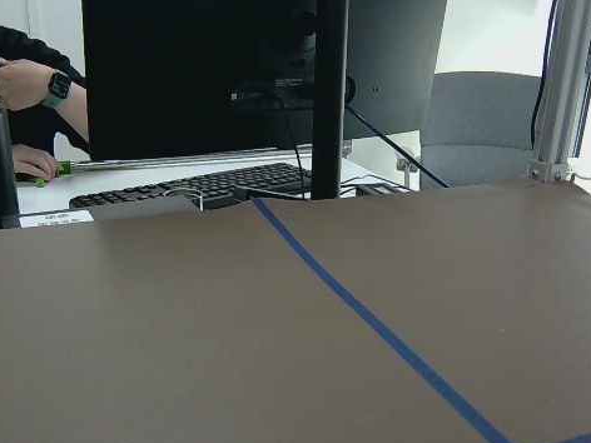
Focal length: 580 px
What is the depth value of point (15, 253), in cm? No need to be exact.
Approximately 48 cm
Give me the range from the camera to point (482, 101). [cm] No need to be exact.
Approximately 192 cm
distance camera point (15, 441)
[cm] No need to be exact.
Approximately 27 cm
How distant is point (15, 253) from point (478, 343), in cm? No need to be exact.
Approximately 38 cm
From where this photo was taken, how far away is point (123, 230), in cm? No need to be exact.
Approximately 54 cm
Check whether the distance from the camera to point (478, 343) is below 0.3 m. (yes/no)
No
